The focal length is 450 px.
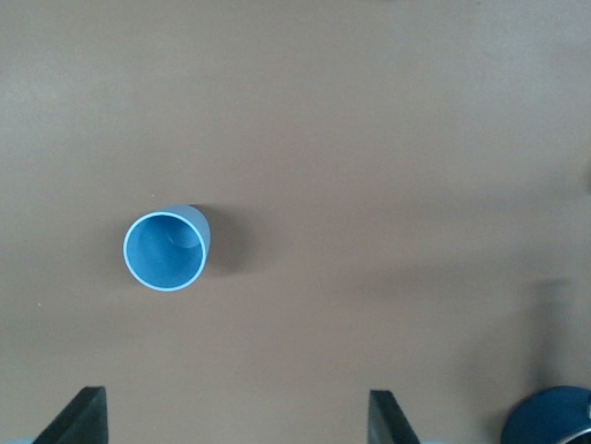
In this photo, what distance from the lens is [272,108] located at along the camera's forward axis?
1.624 ft

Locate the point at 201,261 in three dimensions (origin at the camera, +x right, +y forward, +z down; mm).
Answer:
(-96, 449, 40)

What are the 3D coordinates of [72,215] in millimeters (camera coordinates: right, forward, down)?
(-263, 511, -8)

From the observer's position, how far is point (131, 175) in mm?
504

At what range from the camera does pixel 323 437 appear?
1.936 ft

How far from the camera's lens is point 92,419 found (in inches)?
5.24

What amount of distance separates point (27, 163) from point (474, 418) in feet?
2.111

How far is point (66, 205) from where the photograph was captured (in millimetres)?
508

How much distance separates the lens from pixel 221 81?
0.486 meters

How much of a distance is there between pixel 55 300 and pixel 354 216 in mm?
380

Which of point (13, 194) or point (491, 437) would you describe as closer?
point (13, 194)

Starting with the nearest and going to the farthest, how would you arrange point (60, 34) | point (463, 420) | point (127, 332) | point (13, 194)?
point (60, 34) < point (13, 194) < point (127, 332) < point (463, 420)

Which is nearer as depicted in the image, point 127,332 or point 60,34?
point 60,34

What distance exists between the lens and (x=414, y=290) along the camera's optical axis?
0.548 m

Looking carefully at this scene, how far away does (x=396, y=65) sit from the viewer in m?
0.491

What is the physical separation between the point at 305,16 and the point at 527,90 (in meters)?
0.254

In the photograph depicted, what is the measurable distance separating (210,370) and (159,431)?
118 millimetres

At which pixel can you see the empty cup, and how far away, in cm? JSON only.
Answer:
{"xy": [165, 249], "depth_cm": 50.2}
